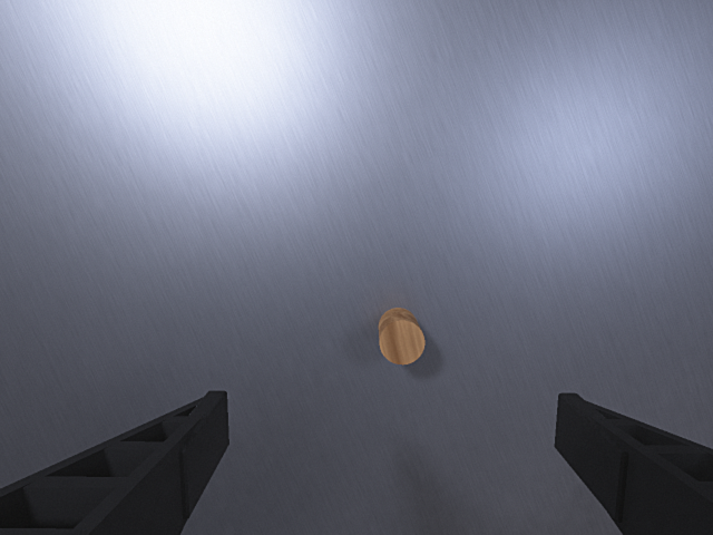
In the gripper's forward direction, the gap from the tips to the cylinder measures eleven centimetres.
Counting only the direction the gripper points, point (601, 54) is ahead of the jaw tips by fourteen centimetres.
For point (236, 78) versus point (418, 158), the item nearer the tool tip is point (418, 158).
